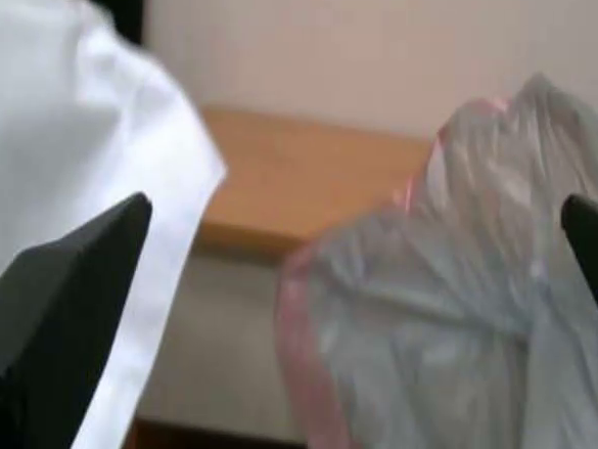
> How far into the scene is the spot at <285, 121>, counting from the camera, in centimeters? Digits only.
68.9
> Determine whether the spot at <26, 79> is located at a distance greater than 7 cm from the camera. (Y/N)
Y.
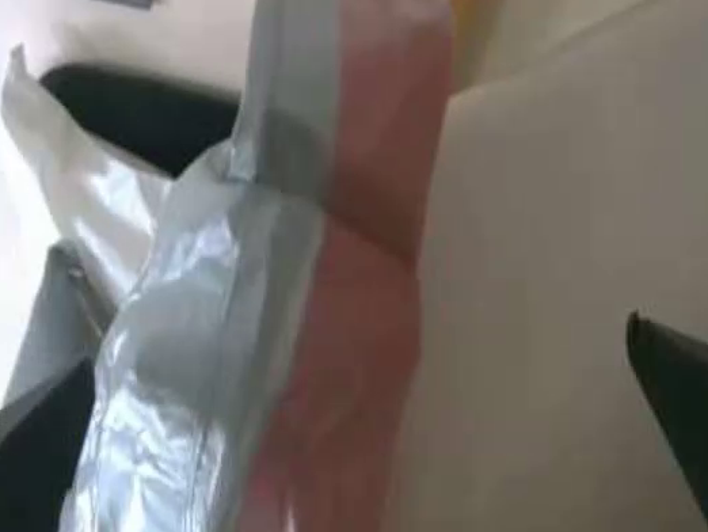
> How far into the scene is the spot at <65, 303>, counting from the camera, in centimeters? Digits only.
78.0
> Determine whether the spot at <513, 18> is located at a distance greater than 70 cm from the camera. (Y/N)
N.
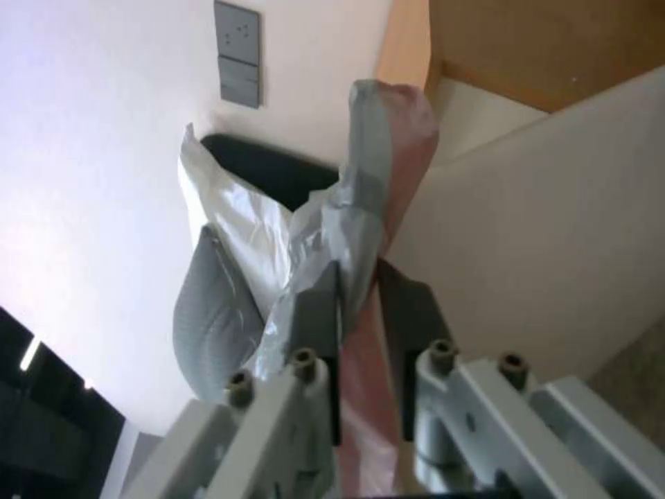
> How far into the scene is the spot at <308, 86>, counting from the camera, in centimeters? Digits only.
74.5
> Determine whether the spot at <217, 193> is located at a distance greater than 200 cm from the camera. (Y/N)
N.
